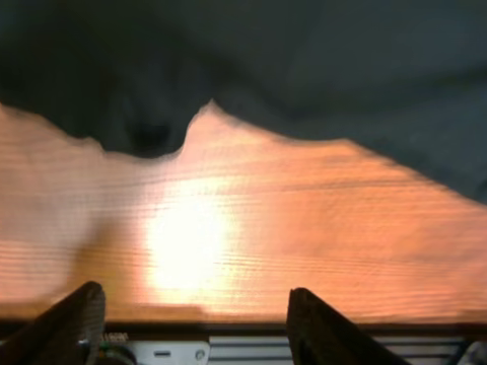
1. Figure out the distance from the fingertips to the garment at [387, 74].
23.4 cm
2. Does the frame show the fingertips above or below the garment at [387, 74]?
below
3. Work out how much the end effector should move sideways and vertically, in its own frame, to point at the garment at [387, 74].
14.0 cm right; 3.8 cm up
